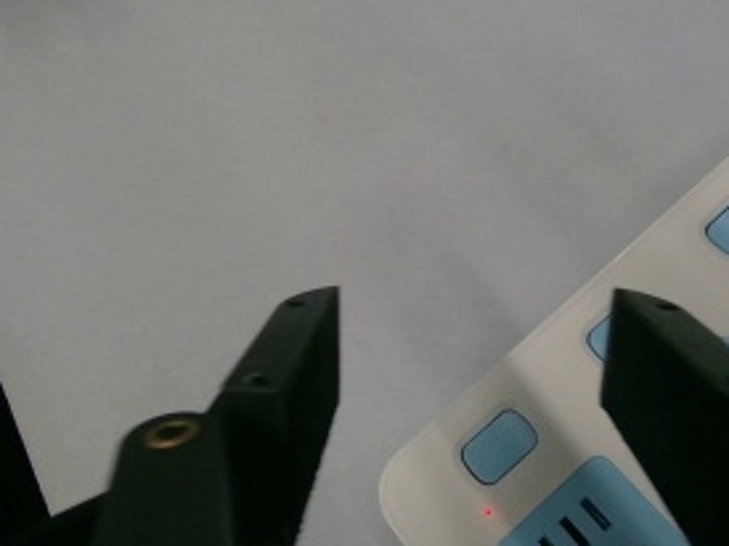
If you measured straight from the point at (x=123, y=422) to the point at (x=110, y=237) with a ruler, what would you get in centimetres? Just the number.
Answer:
7.2
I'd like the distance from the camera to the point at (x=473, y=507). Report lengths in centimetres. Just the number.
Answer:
13.1
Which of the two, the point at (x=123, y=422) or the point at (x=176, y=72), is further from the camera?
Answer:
point at (x=176, y=72)
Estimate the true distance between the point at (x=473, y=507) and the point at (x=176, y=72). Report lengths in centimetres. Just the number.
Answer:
21.0
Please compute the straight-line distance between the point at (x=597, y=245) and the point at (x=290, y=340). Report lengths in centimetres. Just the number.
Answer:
12.4
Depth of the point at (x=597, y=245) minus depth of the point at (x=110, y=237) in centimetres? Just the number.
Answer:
-5.4
